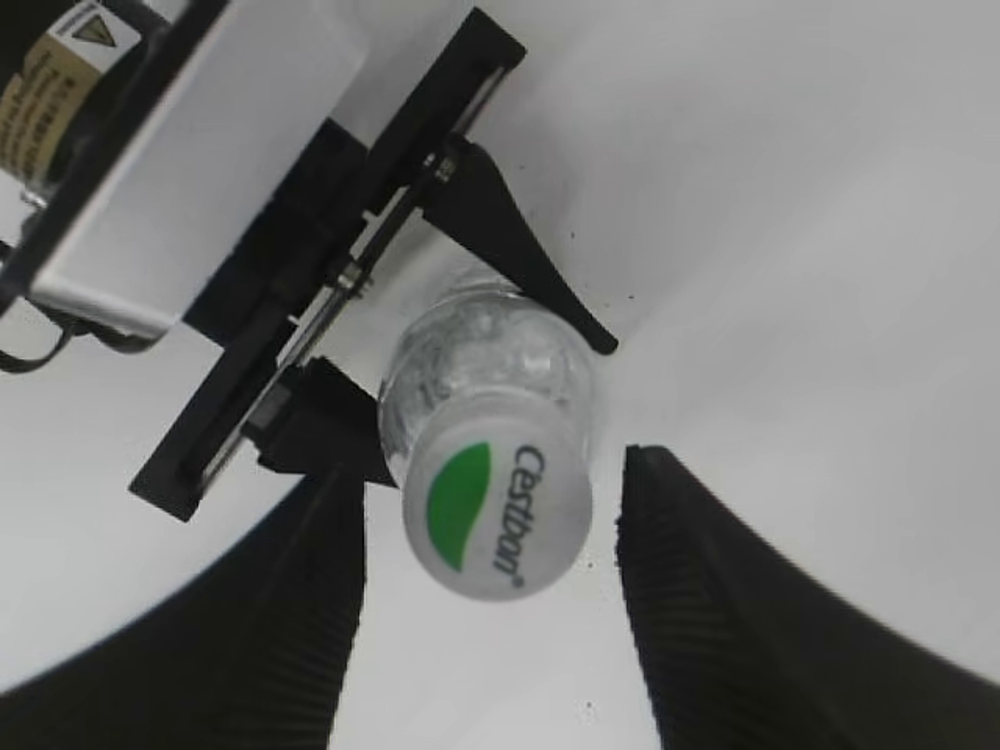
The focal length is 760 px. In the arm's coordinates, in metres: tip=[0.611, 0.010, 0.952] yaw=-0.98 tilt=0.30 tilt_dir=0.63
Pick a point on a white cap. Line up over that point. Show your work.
White cap: at (497, 494)
Where the gripper would land: (496, 507)
Error right in the picture: about 0.000 m
Error up in the picture: about 0.002 m
Picture right, in the arm's axes = (cos(yaw), sin(yaw)) = (cos(-0.98), sin(-0.98)) = (0.557, -0.830)
Picture up, in the arm's axes = (-sin(yaw), cos(yaw)) = (0.830, 0.557)
Move = error right * picture right + error up * picture up = 0.000 * (0.557, -0.830) + 0.002 * (0.830, 0.557) = (0.002, 0.001) m
New position = tip + move = (0.611, 0.010) + (0.002, 0.001) = (0.613, 0.011) m
Distance to move = sqrt(0.002^2 + 0.001^2) = 0.002 m
Lined up already (within 0.02 m)? 0.002 < 0.02, so yes
